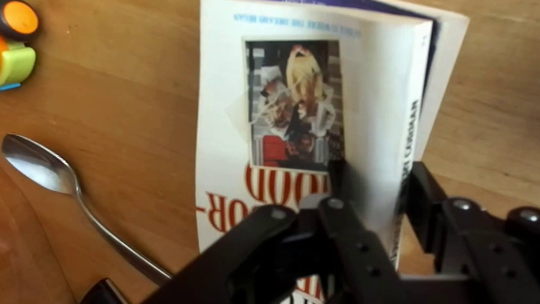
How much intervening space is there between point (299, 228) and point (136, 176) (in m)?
0.209

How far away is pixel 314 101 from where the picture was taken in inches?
6.33

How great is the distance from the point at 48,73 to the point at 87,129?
1.93 inches

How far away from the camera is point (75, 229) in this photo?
0.356 metres

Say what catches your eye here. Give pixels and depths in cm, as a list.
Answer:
- spoon (40, 162): 32.2 cm
- top book (299, 112): 16.6 cm

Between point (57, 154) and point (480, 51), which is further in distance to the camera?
point (57, 154)

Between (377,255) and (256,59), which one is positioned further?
(256,59)

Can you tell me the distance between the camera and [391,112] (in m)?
0.133

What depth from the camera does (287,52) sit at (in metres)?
0.157

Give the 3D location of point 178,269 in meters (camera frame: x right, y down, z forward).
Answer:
(-0.070, 0.091, 0.316)

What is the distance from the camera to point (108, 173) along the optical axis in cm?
31.4

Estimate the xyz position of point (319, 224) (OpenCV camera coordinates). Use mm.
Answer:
(15, 22, 118)

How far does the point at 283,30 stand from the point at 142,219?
215 millimetres

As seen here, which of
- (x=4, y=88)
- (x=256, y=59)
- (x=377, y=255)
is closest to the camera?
(x=377, y=255)

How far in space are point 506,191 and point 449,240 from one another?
0.099 metres

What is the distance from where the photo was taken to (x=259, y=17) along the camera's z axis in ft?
0.513

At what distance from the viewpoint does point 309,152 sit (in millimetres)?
171

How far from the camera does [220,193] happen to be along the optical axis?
197mm
